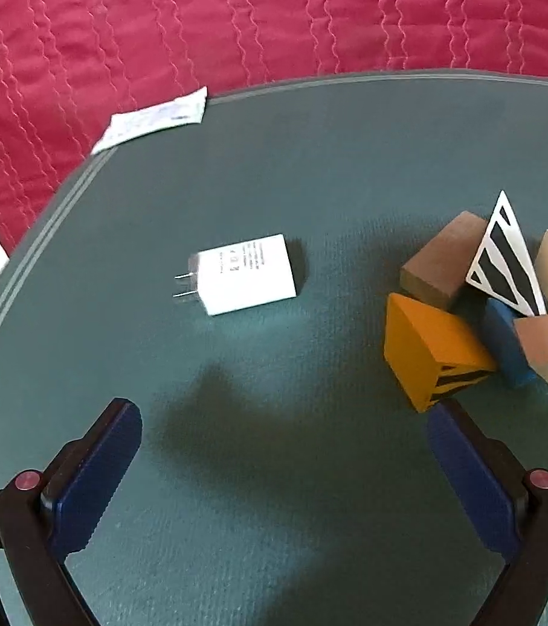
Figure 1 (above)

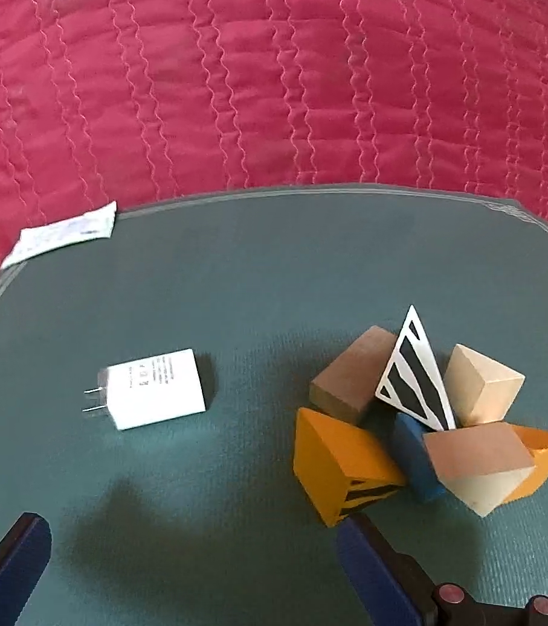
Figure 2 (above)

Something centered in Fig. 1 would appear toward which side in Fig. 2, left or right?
Left.

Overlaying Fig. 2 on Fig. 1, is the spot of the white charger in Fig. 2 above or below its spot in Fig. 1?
Below.

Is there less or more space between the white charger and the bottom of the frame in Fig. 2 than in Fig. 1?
Less.

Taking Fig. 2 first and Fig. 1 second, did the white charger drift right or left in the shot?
Right.

